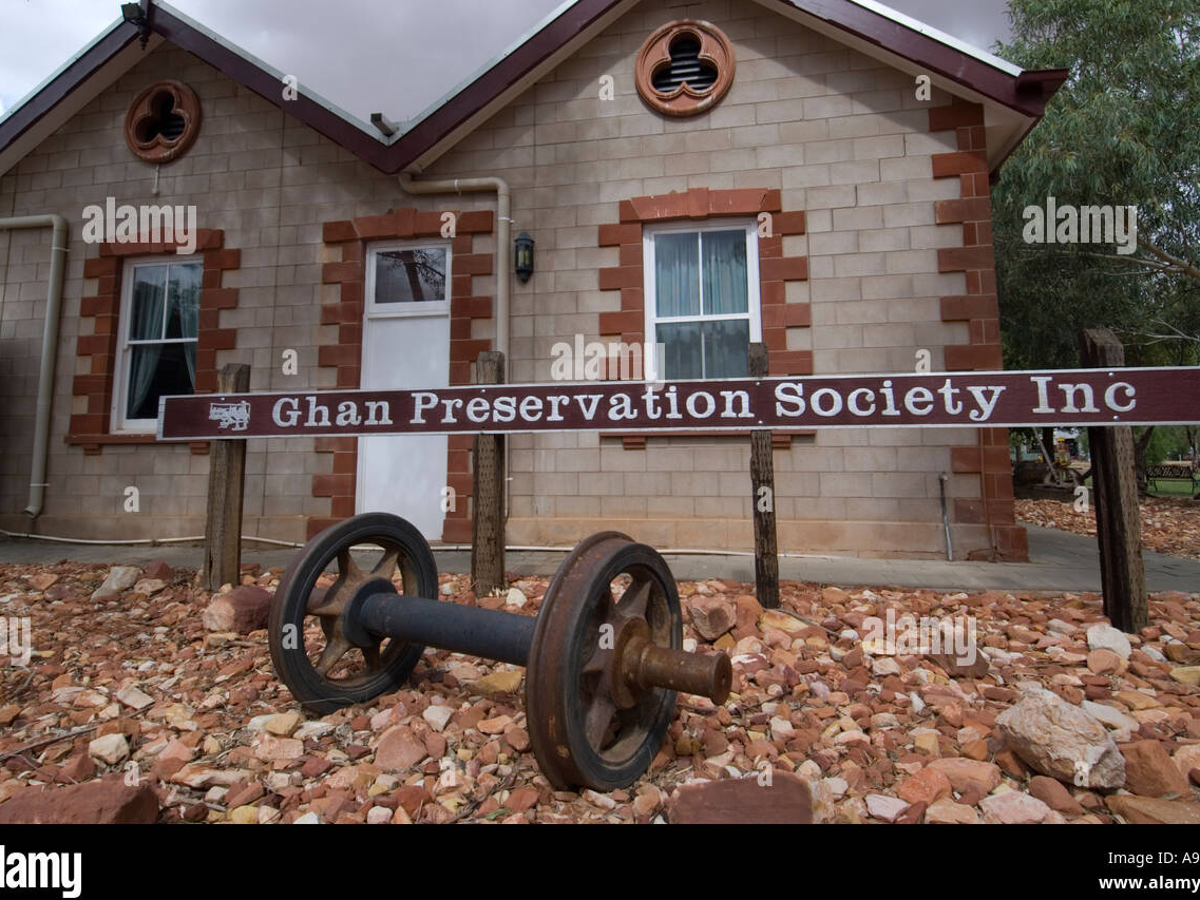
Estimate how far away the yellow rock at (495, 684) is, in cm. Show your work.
Edges: (466, 687), (524, 678)
Actual size ≈ 27.5 cm
Size in pixels = √((524 − 466)² + (687 − 678)²) = 59 px
Focal length ≈ 700 px
Depth = focal length × actual size / size in pixels = 700 × 27.5 / 59 = 326.3 cm
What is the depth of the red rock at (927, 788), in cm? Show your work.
Edges: (898, 786), (951, 786)
Actual size ≈ 17.2 cm
Size in pixels = 951 − 898 = 53 px
Depth = focal length × actual size / size in pixels = 700 × 17.2 / 53 = 227.2 cm
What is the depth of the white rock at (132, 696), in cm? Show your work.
Edges: (119, 689), (149, 707)
Actual size ≈ 16.2 cm
Size in pixels = √((149 − 119)² + (707 − 689)²) = 35 px
Depth = focal length × actual size / size in pixels = 700 × 16.2 / 35 = 324.0 cm
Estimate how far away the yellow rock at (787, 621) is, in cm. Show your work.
Edges: (760, 621), (809, 628)
Actual size ≈ 28.1 cm
Size in pixels = √((809 − 760)² + (628 − 621)²) = 49 px
Depth = focal length × actual size / size in pixels = 700 × 28.1 / 49 = 401.4 cm
